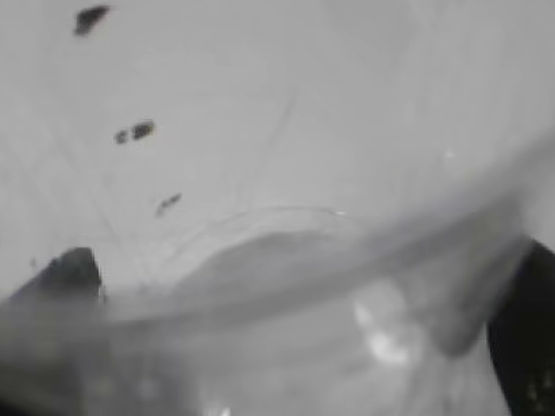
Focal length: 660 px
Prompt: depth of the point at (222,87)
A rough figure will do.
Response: From the viewpoint of this photo, the point at (222,87) is 16 cm away.

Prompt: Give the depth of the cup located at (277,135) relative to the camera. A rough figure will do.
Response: Relative to the camera, the cup located at (277,135) sits at a depth of 15 cm.

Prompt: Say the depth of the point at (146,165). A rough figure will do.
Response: The estimated depth of the point at (146,165) from the camera is 15 cm.

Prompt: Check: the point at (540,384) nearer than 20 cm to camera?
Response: Yes.

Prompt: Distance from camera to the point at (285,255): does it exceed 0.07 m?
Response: Yes.

